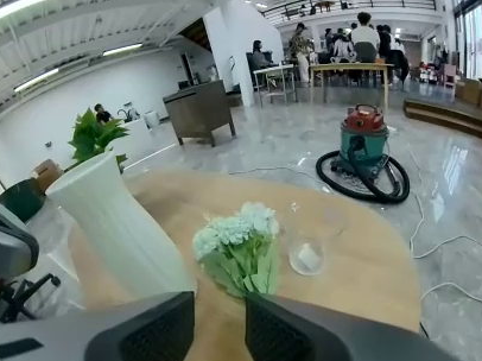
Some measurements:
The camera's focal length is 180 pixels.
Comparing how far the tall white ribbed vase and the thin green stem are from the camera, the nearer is the tall white ribbed vase.
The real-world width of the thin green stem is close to 4.4 inches.
